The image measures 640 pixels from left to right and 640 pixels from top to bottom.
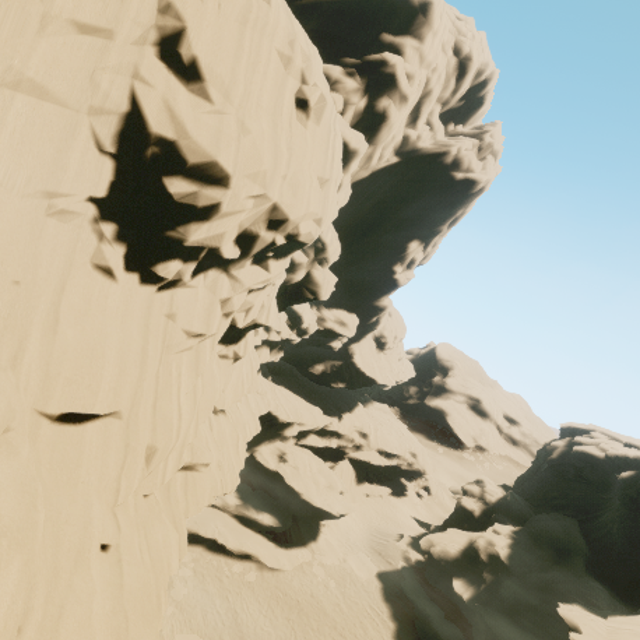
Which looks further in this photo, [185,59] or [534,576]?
[534,576]

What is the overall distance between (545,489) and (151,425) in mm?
45075

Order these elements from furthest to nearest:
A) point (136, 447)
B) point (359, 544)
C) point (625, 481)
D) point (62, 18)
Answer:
point (359, 544) > point (625, 481) > point (136, 447) > point (62, 18)

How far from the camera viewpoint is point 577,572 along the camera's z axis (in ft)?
110

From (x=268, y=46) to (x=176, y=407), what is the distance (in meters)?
12.1

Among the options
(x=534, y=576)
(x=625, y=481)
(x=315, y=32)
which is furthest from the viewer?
(x=625, y=481)

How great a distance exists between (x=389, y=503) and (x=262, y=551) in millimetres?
24176

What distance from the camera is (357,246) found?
43.9 metres

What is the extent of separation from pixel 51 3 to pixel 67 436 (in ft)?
29.1

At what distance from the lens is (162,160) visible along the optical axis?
39.0ft

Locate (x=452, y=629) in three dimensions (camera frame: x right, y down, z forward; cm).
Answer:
(948, 2233, 3226)

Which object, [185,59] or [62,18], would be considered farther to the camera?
[185,59]

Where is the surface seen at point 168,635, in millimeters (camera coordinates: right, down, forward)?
(-9107, 18867, 26380)

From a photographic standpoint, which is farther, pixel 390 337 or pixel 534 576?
pixel 390 337

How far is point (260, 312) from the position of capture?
17423 millimetres

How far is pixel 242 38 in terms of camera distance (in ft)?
45.7

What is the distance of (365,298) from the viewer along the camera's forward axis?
162 ft

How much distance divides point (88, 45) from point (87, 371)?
24.0 ft

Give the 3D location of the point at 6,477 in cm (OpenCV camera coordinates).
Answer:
(-481, 241, 671)

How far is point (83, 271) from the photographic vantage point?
11.0 meters

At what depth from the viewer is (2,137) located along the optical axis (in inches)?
340

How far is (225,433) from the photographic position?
67.7ft

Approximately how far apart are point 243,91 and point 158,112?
3.23 metres
